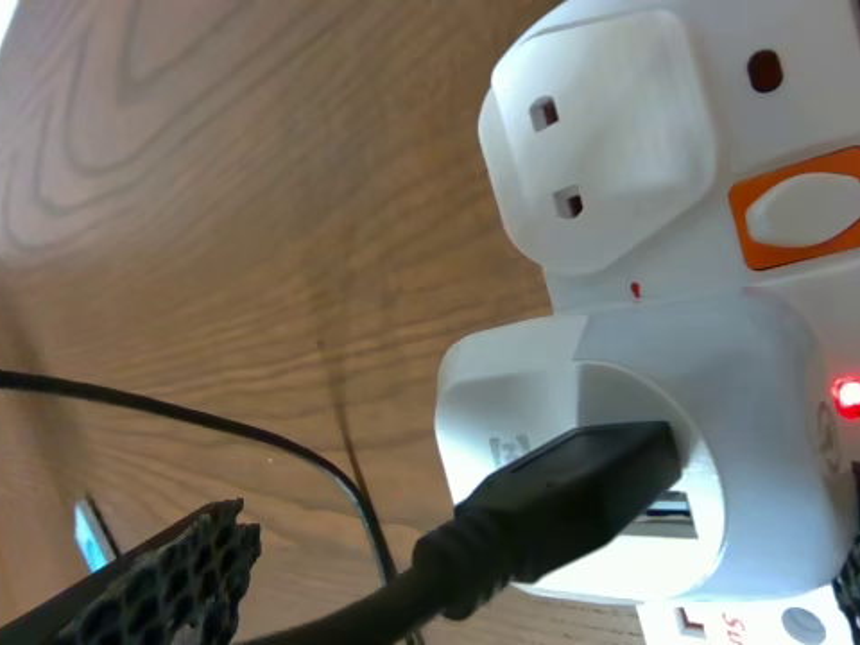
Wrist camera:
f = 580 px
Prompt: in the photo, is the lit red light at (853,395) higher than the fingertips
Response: yes

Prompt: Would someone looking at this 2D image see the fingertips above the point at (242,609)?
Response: yes

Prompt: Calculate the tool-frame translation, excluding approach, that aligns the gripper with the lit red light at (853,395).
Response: 5.6 centimeters to the right and 2.1 centimeters up

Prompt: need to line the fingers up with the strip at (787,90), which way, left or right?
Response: right

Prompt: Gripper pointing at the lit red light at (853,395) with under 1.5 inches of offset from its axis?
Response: no

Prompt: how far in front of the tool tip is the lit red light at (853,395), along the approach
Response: 0.9 centimeters

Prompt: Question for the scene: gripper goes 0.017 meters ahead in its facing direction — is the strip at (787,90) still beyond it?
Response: yes

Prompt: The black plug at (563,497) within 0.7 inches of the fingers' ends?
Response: no

